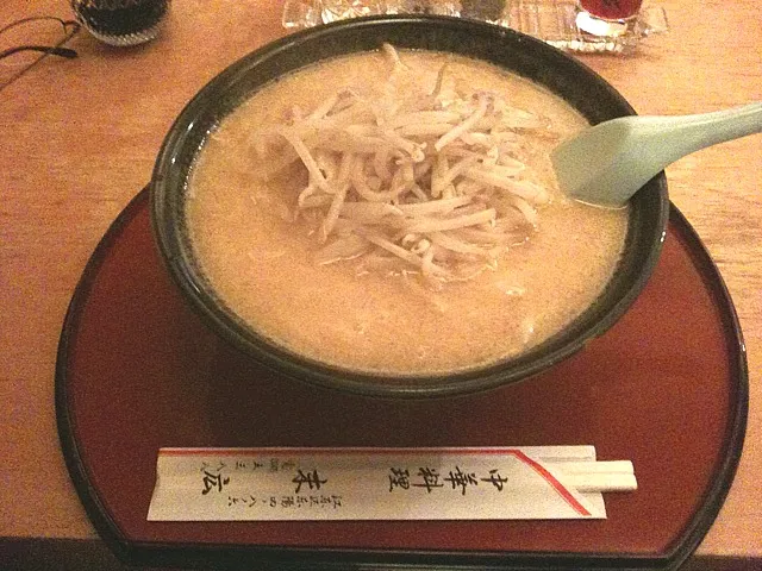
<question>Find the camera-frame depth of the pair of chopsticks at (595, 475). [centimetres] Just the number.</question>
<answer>45.6</answer>
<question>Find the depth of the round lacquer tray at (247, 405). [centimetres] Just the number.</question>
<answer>48.0</answer>
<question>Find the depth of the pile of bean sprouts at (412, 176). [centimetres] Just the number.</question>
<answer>47.5</answer>
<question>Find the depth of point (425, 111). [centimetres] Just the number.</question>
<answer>49.0</answer>
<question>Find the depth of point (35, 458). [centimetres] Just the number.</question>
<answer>47.3</answer>
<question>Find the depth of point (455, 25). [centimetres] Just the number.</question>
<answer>55.1</answer>
